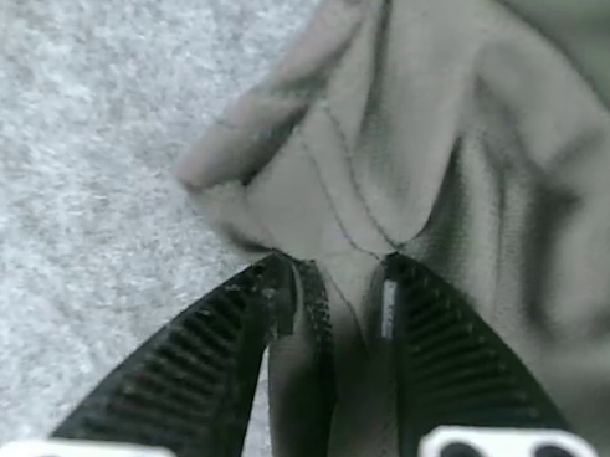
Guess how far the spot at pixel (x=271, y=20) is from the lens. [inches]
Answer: Approximately 3.6in.
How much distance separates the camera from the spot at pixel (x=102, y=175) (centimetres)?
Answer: Approximately 11.2cm.
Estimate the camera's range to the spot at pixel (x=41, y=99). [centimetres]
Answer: Approximately 10.5cm.
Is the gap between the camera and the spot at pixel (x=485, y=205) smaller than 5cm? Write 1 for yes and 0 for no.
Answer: 0
